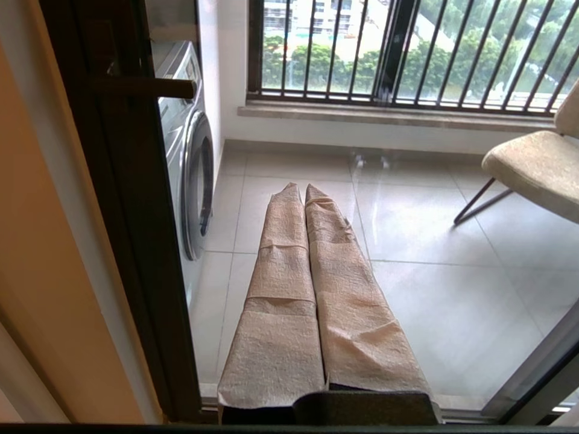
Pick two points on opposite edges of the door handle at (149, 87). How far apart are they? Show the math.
Real size ≈ 12.7 cm
Endpoints: (87, 83), (195, 90)
Size in pixels = √((195 - 87)² + (90 - 83)²) = 108 px
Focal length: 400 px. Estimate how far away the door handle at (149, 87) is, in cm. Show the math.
Distance from the camera = focal length · real size / size in pixels = 400 · 12.7 / 108 = 47.0 cm
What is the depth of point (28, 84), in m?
0.443
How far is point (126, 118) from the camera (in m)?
0.535
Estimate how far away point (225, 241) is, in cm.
169.7
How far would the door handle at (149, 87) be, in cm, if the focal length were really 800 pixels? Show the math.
Distance from the camera = focal length · real size / size in pixels = 800 · 12.7 / 108 = 94.1 cm
